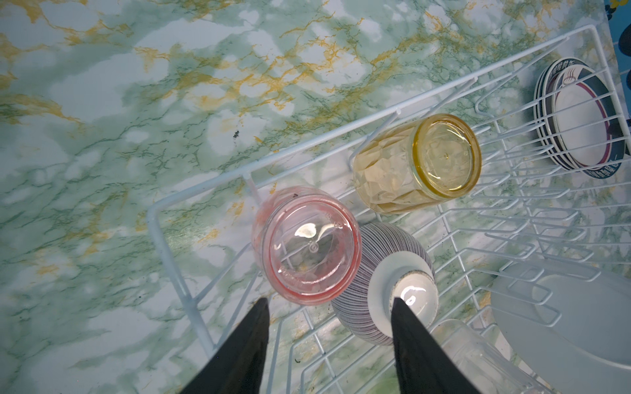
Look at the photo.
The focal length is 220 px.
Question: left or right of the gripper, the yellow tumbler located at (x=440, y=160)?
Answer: right

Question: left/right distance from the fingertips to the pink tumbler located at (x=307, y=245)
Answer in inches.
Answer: 0.5 to the left

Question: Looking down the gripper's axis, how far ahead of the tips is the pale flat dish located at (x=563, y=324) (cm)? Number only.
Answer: 8.4

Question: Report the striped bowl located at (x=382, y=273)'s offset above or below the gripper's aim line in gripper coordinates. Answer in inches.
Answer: 2.5 down

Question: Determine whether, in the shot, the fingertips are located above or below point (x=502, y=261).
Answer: below

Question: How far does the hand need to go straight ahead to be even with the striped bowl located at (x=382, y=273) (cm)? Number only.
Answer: 7.7

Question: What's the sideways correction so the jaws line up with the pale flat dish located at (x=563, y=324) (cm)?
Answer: 25.2 to the right

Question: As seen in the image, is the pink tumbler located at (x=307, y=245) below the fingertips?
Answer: no

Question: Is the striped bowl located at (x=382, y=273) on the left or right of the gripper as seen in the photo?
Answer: right

